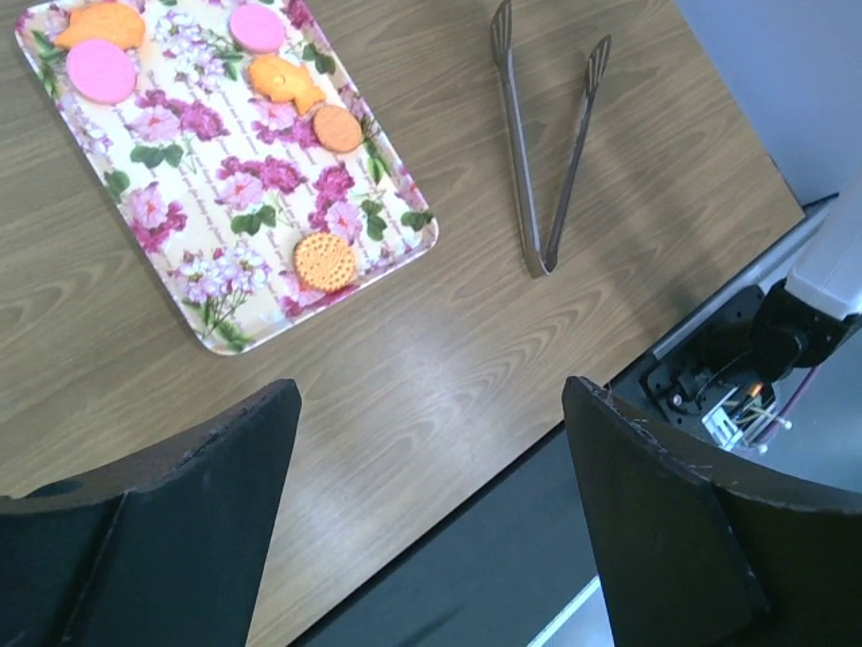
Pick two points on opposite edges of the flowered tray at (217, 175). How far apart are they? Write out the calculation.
Physical size ~ 21.7 cm
Edge pixels: (113, 199), (339, 63)
Size in the image = sqrt((339 - 113)**2 + (199 - 63)**2) = 264 px
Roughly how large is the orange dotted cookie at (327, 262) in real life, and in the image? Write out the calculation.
Physical size ~ 4.9 cm
Edge pixels: (294, 262), (356, 262)
Size in the image = 356 - 294 = 62 px
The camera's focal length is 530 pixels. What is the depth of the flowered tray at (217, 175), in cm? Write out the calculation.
Depth = focal length * physical size / size in the image = 530 * 21.7 / 264 = 43.6 cm
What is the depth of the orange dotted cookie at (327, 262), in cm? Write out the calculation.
Depth = focal length * physical size / size in the image = 530 * 4.9 / 62 = 41.9 cm
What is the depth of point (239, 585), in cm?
10.6
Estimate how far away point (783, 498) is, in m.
0.066
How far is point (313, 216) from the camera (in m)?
0.432
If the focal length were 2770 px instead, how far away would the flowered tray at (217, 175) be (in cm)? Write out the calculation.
Depth = focal length * physical size / size in the image = 2770 * 21.7 / 264 = 227.7 cm
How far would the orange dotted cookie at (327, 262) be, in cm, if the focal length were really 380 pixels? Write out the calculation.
Depth = focal length * physical size / size in the image = 380 * 4.9 / 62 = 30.0 cm
